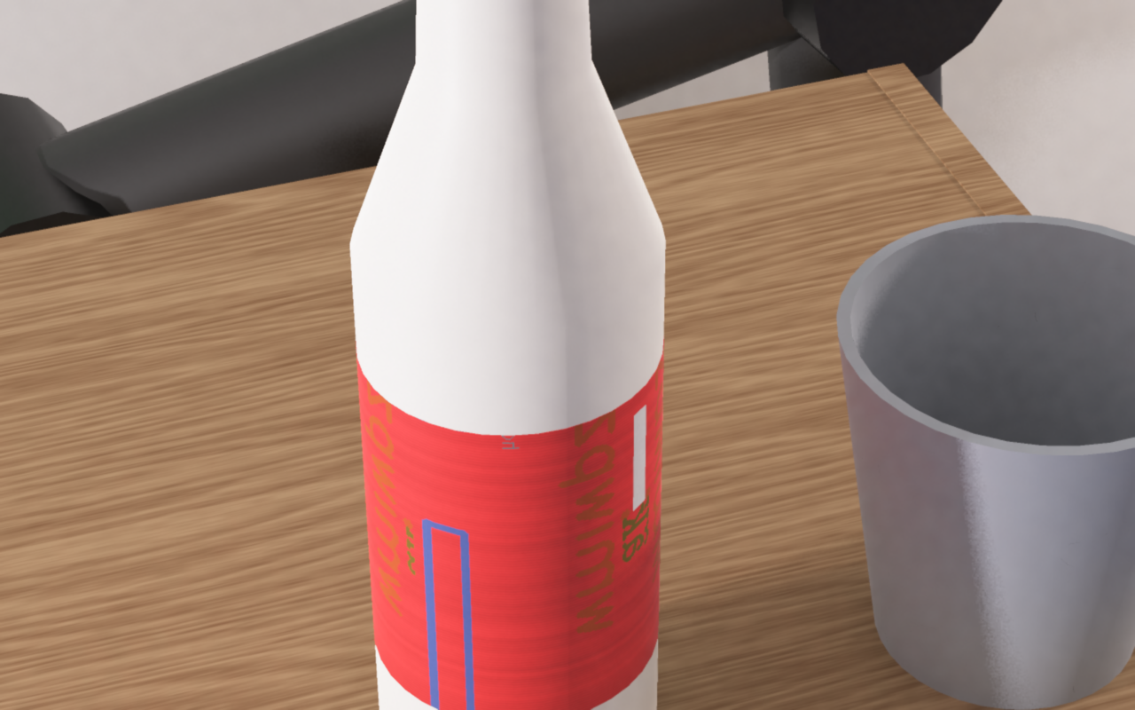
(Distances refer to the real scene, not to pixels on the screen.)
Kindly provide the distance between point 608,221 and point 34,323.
Approx. 11.0 inches
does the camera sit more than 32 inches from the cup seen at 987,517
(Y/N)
N
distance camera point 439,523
Approx. 21.5 inches
